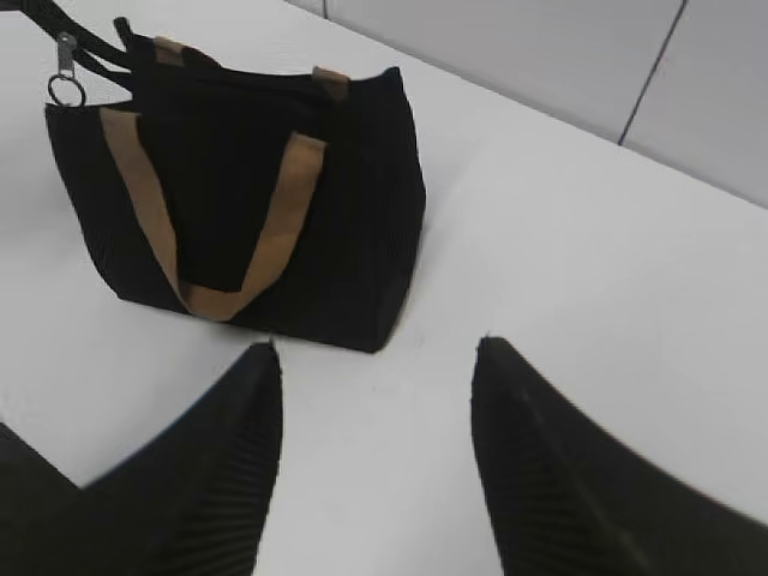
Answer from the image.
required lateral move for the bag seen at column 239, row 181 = left
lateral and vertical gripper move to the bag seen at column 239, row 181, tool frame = left 9.2 centimetres, down 4.2 centimetres
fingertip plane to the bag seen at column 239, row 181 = 29.6 centimetres
